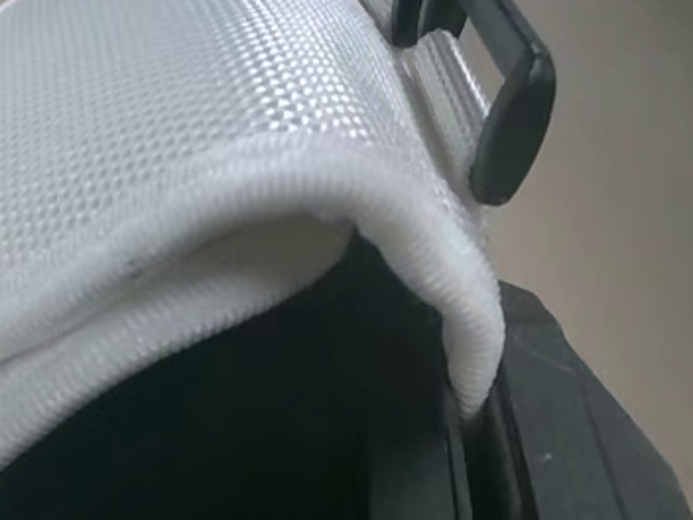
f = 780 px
Is the surface at (278, 268) nearer the camera than the surface at (627, 257), or is it the reverse?
The surface at (278, 268)
Depth to the surface at (146, 125), please.
6.4 cm
Can you measure the surface at (627, 257) to the surface at (278, 268)?
8.2 cm
What's the depth of the surface at (554, 345) in this frame?
7.3 cm
Estimate the distance from the camera to the surface at (249, 262).
6.4 cm
